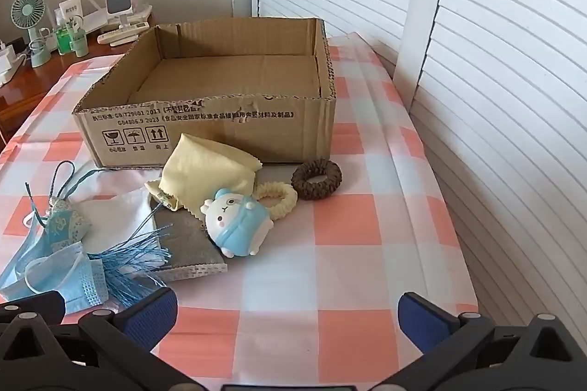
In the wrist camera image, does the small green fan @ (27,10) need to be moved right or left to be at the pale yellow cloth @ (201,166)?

right

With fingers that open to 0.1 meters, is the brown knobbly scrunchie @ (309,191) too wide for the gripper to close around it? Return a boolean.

false

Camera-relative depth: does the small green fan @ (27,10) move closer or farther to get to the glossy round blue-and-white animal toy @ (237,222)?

closer

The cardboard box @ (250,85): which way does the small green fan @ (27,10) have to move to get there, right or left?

right

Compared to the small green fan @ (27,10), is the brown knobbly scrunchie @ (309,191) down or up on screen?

down

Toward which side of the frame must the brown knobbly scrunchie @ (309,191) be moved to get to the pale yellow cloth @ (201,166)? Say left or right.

left

